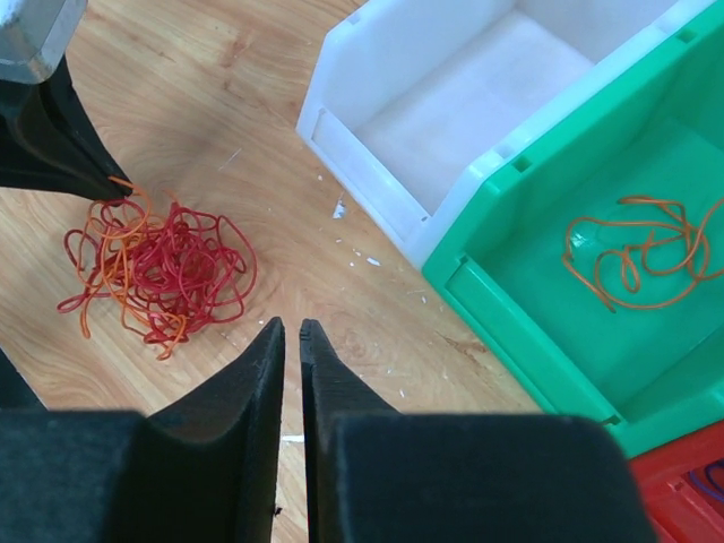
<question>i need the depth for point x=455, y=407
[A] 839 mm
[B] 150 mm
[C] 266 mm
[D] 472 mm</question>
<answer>[C] 266 mm</answer>
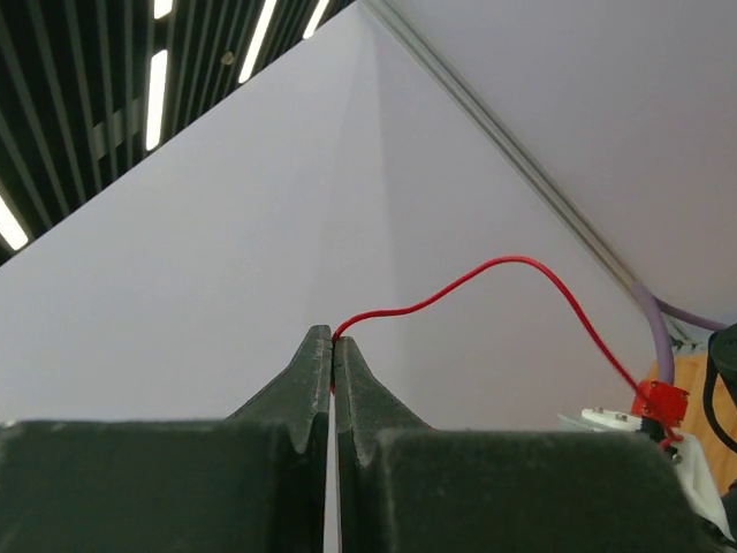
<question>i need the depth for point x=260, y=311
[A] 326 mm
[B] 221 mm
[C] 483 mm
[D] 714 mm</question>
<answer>[D] 714 mm</answer>
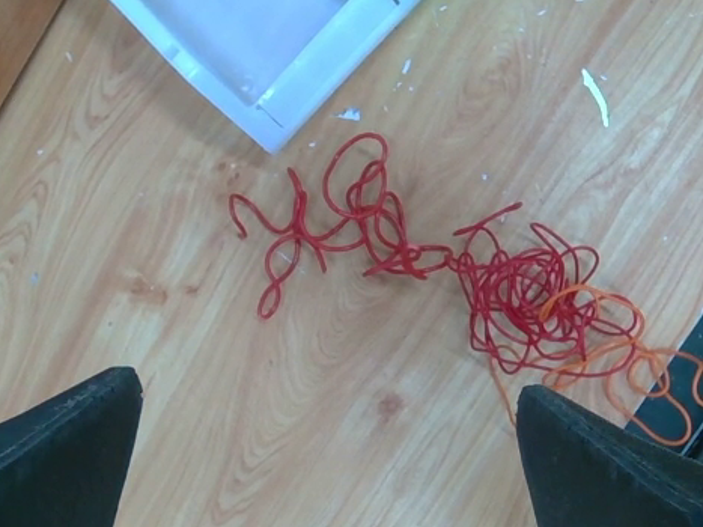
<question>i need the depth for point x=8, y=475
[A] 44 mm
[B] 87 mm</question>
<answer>[B] 87 mm</answer>
